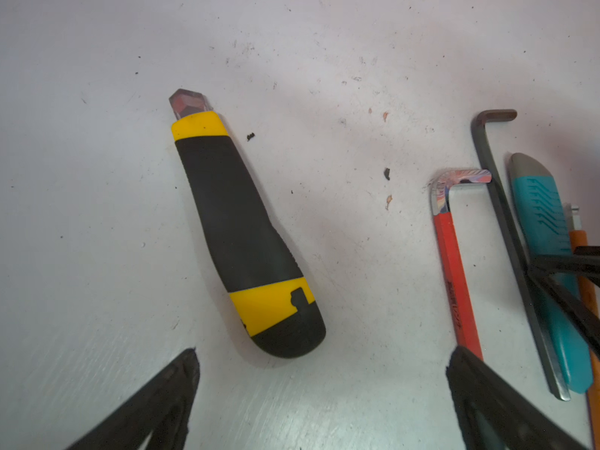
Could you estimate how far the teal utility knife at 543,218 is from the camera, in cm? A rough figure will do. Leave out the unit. 17
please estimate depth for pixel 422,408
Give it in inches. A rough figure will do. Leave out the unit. 6
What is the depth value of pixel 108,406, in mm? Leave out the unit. 131
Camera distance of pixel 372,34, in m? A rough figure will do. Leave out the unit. 0.20
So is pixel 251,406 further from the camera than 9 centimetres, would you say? yep
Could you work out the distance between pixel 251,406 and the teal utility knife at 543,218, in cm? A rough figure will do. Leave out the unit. 23
